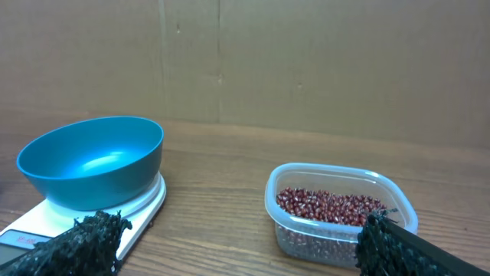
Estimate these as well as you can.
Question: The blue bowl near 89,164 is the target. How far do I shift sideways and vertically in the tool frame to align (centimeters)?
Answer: The sideways and vertical offset from the gripper's axis to the blue bowl near 89,164 is 23.6 cm left and 12.4 cm down.

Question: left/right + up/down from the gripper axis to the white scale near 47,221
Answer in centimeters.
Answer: It's 24.1 cm left and 14.9 cm down in the gripper's frame.

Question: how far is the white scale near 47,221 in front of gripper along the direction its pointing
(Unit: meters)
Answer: About 0.157 m, forward only.

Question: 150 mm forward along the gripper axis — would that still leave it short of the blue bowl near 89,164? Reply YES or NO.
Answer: YES

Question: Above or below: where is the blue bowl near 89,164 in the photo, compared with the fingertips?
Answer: The blue bowl near 89,164 appears above the fingertips in the photo.

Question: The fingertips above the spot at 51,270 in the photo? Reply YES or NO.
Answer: YES.

